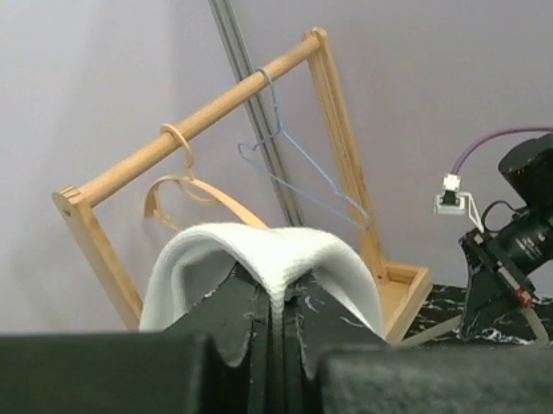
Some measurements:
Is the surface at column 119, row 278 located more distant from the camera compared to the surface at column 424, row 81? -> No
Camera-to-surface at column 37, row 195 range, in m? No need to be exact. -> 0.76 meters
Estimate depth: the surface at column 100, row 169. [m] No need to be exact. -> 0.85 meters
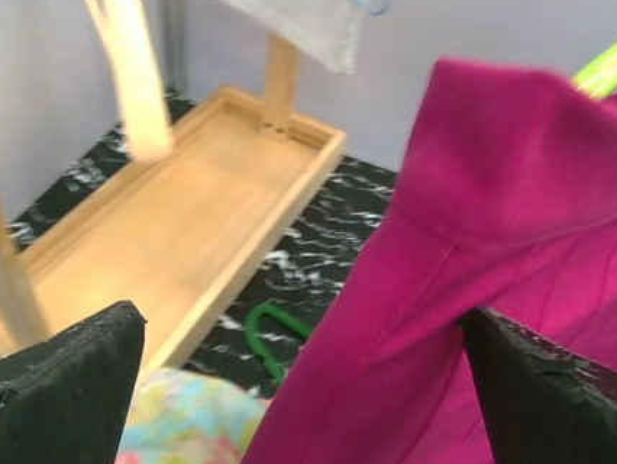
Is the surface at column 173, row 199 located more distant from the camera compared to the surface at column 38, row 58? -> Yes
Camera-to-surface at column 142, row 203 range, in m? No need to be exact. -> 0.82 meters
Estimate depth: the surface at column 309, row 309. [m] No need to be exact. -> 0.74 meters
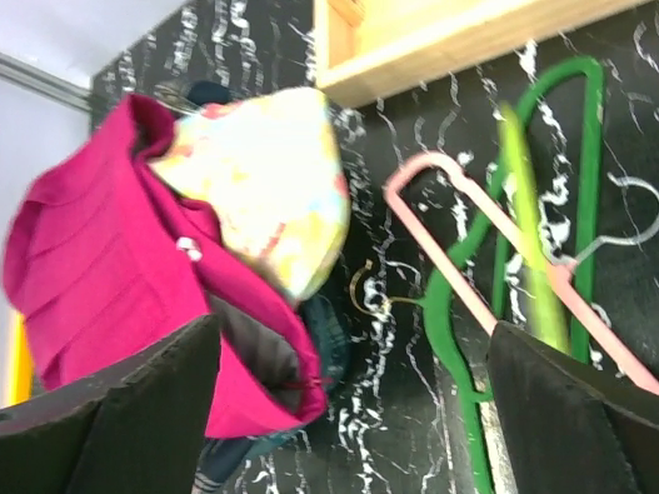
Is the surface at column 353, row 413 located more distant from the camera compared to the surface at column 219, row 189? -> Yes
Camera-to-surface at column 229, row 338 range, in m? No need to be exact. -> 0.39 meters
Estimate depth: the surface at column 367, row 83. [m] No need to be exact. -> 0.48 meters
